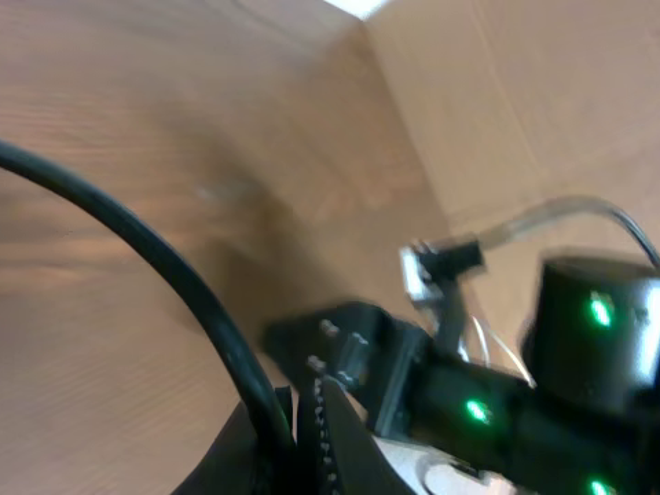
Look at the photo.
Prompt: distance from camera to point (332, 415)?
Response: 7.6 centimetres.

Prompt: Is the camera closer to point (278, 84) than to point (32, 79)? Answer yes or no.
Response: No.

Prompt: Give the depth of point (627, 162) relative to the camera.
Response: 67.0 centimetres.

